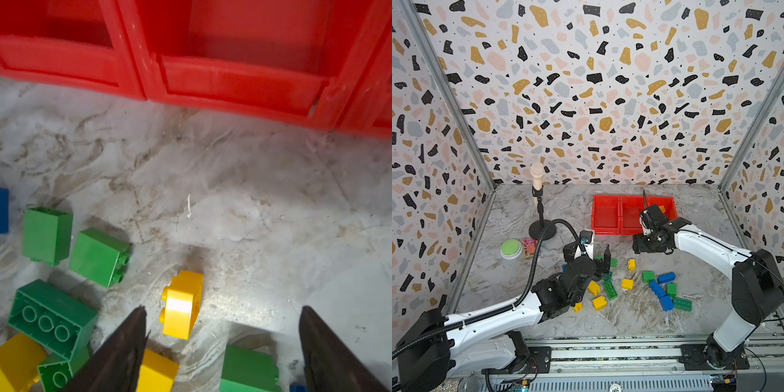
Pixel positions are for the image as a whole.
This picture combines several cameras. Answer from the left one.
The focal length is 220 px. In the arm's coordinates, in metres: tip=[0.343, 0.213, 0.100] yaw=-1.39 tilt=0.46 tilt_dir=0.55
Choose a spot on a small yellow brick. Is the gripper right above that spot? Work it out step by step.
Small yellow brick: pixel (182, 306)
Spot straight below the gripper: (239, 257)
Error right in the image ≈ -0.037 m
Error up in the image ≈ -0.025 m
Image right, in the arm's axes = (cos(yaw), sin(yaw)) = (cos(-1.39), sin(-1.39)) = (0.180, -0.984)
Image up, in the arm's axes = (-sin(yaw), cos(yaw)) = (0.984, 0.180)
Move = error right × image right + error up × image up = -0.037 × (0.180, -0.984) + (-0.025) × (0.984, 0.180) = (-0.031, 0.032) m
New position = tip + move = (0.343, 0.213) + (-0.031, 0.032) = (0.312, 0.245) m
Length of the move = √((-0.031)² + 0.032²) = 0.045 m
Lined up (within 0.02 m)? 0.045 ≥ 0.02, so no
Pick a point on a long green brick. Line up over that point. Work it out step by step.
Long green brick: pixel (51, 318)
Spot straight below the gripper: (239, 257)
Error right in the image ≈ -0.154 m
Error up in the image ≈ -0.050 m
Image right, in the arm's axes = (cos(yaw), sin(yaw)) = (cos(-1.39), sin(-1.39)) = (0.180, -0.984)
Image up, in the arm's axes = (-sin(yaw), cos(yaw)) = (0.984, 0.180)
Move = error right × image right + error up × image up = -0.154 × (0.180, -0.984) + (-0.050) × (0.984, 0.180) = (-0.077, 0.143) m
New position = tip + move = (0.343, 0.213) + (-0.077, 0.143) = (0.266, 0.356) m
Length of the move = √((-0.077)² + 0.143²) = 0.162 m
Lined up before the move (within 0.02 m)? 0.162 ≥ 0.02, so no
